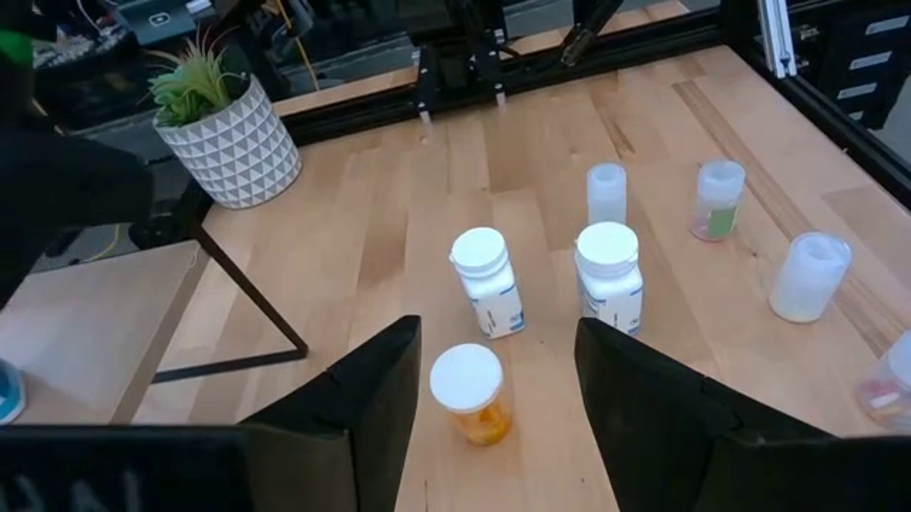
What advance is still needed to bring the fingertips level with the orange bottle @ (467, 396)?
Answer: 0.137 m
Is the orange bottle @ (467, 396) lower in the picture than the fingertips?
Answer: yes
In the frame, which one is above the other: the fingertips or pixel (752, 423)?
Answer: the fingertips
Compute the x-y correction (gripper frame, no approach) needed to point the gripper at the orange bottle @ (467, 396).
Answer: left by 0.006 m, down by 0.116 m
